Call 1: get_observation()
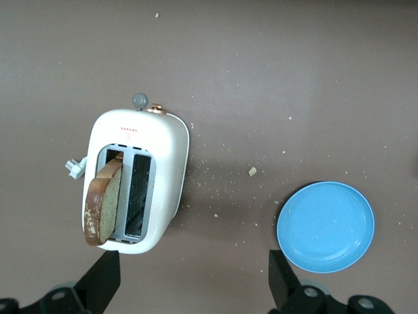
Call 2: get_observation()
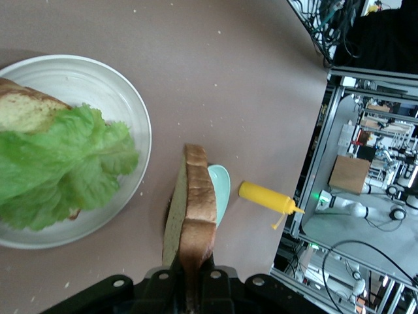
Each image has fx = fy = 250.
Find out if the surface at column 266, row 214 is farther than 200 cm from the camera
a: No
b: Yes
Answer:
a
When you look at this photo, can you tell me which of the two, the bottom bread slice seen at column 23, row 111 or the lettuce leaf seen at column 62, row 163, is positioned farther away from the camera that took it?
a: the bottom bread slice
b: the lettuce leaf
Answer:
b
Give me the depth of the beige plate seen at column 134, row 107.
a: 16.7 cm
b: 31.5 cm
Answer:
b
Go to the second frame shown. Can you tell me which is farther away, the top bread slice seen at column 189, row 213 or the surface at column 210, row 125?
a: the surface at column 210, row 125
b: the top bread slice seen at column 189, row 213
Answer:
a
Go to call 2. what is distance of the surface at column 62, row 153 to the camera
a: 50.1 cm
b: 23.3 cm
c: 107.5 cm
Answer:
b
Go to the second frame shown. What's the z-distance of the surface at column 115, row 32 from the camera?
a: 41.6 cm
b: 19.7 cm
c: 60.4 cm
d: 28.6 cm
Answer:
d
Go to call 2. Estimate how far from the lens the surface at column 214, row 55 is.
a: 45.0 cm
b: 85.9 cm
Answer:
a
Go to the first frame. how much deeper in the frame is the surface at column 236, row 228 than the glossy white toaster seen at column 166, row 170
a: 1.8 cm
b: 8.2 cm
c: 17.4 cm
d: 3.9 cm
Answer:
c
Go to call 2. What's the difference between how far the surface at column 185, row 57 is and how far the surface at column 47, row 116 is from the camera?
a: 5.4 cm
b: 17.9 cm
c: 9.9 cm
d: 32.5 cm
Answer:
b
